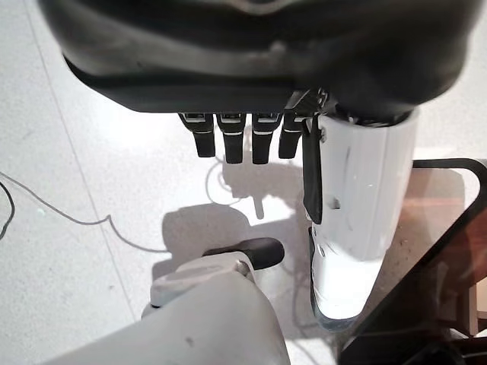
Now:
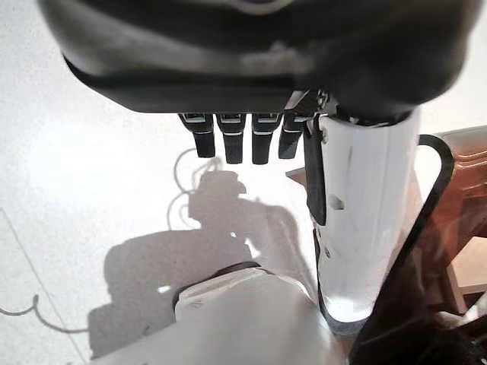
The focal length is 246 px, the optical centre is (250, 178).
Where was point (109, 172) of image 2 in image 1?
[163, 136]
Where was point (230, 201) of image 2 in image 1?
[263, 182]
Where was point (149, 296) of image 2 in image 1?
[181, 248]
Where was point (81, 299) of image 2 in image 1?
[127, 238]
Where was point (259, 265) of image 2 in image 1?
[279, 242]
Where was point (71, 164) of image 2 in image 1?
[132, 124]
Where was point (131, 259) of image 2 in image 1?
[171, 215]
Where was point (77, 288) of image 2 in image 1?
[125, 229]
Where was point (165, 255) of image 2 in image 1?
[199, 218]
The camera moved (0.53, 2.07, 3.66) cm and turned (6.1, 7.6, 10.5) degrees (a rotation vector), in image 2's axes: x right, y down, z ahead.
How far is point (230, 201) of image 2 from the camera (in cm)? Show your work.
Same point in image 1: (263, 182)
Lens distortion: small
Without the rotation = (263, 182) rotated by (-6.1, -7.6, -10.5) degrees = (233, 209)
Parallax in y = 209 - 201 = 8 px, too small to triangulate
Depth by eye ≈ 54.5 cm
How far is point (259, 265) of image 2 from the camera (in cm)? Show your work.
Same point in image 1: (279, 242)
Lens distortion: small
Without the rotation = (279, 242) rotated by (-6.1, -7.6, -10.5) degrees = (261, 266)
Parallax in x = 261 - 259 = 2 px, too small to triangulate
Depth by eye ≈ 53.3 cm
